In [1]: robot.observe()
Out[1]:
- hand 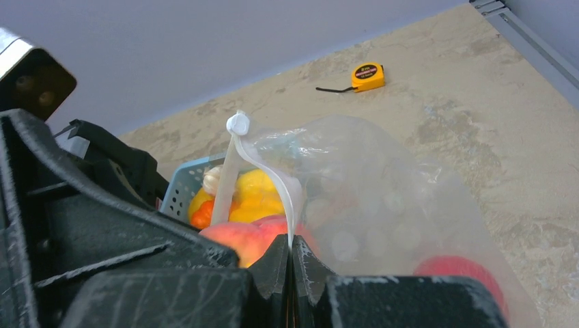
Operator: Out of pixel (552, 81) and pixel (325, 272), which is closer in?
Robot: pixel (325, 272)
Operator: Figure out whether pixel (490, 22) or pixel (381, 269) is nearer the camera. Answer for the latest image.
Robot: pixel (381, 269)
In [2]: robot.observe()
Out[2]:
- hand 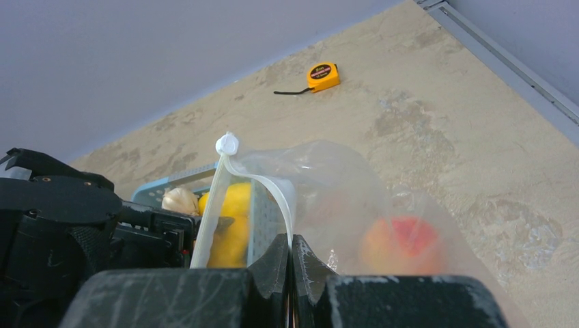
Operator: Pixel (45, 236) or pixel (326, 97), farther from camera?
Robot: pixel (326, 97)
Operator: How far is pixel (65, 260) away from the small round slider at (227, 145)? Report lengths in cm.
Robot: 11.4 cm
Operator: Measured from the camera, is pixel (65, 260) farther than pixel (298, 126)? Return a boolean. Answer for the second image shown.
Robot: false
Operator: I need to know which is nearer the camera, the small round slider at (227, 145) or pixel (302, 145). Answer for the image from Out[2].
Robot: the small round slider at (227, 145)
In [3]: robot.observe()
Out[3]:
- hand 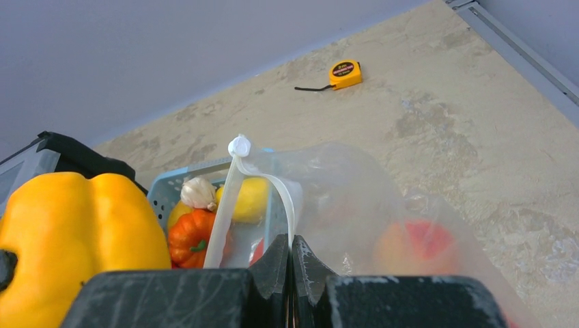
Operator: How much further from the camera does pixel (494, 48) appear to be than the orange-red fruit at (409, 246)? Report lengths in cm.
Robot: 13.6 cm
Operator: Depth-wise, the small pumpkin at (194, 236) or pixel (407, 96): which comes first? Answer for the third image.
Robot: the small pumpkin at (194, 236)
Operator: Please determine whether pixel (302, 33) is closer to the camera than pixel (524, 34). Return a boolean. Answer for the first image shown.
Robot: false
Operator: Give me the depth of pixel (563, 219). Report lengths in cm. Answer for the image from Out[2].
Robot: 28.7 cm
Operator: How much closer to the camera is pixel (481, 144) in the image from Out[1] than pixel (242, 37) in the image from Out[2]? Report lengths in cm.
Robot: 24.2 cm
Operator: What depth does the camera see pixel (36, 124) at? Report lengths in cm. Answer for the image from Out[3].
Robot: 75.5 cm
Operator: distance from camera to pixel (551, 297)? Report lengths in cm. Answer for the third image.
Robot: 26.1 cm
